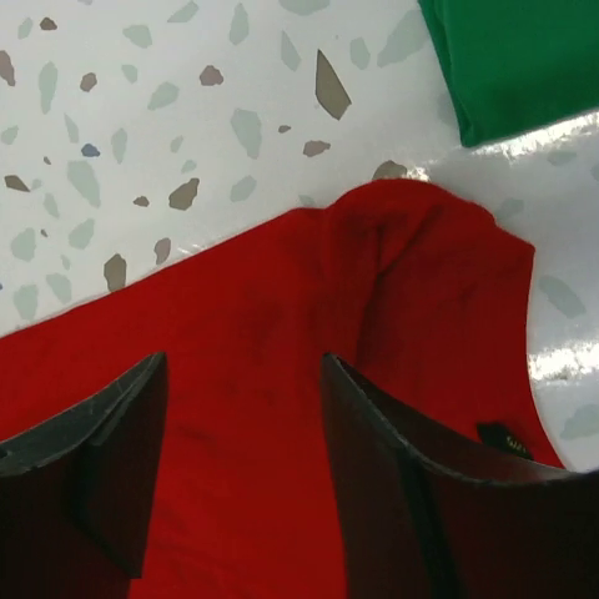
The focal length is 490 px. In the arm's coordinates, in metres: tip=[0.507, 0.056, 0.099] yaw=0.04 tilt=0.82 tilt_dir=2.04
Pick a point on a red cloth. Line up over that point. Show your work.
Red cloth: at (399, 280)
Going straight down, the gripper lands at: (312, 325)
Offset right in the image ≈ 0.036 m
Offset up in the image ≈ 0.022 m
Image right, in the arm's axes = (cos(yaw), sin(yaw)) = (cos(0.04), sin(0.04)) = (0.999, 0.040)
Image up, in the arm's axes = (-sin(yaw), cos(yaw)) = (-0.040, 0.999)
Move = offset right × image right + offset up × image up = 0.036 × (0.999, 0.040) + 0.022 × (-0.040, 0.999) = (0.035, 0.023) m
Goal = tip + move = (0.507, 0.056) + (0.035, 0.023) = (0.542, 0.079) m
Length of the move = √(0.035² + 0.023²) = 0.042 m
Already lined up (within 0.02 m)? 0.042 ≥ 0.02, so no
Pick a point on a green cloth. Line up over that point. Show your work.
Green cloth: at (527, 65)
Going straight down, the gripper lands at: (312, 325)
Offset right in the image ≈ 0.074 m
Offset up in the image ≈ 0.091 m
Image right, in the arm's axes = (cos(yaw), sin(yaw)) = (cos(0.04), sin(0.04)) = (0.999, 0.040)
Image up, in the arm's axes = (-sin(yaw), cos(yaw)) = (-0.040, 0.999)
Move = offset right × image right + offset up × image up = 0.074 × (0.999, 0.040) + 0.091 × (-0.040, 0.999) = (0.070, 0.094) m
Goal = tip + move = (0.507, 0.056) + (0.070, 0.094) = (0.577, 0.150) m
Length of the move = √(0.070² + 0.094²) = 0.117 m
Already lined up (within 0.02 m)? 0.117 ≥ 0.02, so no
